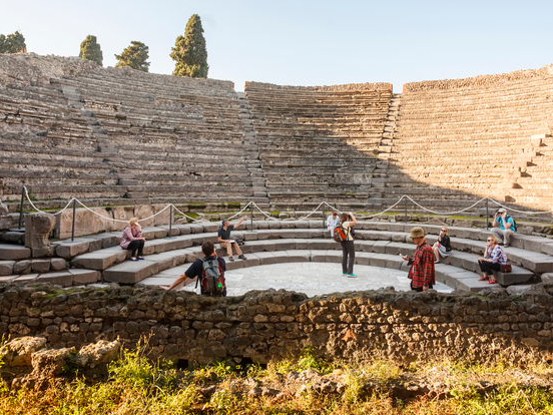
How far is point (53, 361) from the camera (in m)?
3.58
